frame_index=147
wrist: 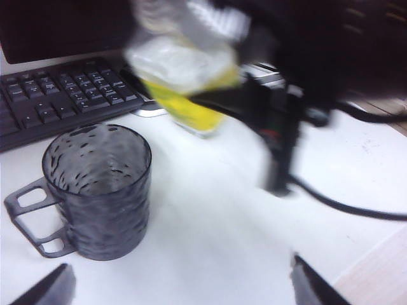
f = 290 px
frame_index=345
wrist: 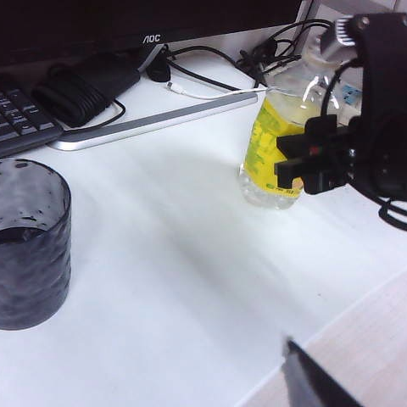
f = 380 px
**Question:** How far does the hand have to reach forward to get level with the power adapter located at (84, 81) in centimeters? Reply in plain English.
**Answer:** About 41.1 cm along the axis.

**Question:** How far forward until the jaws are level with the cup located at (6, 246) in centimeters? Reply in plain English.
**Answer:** 10.7 cm along the approach axis.

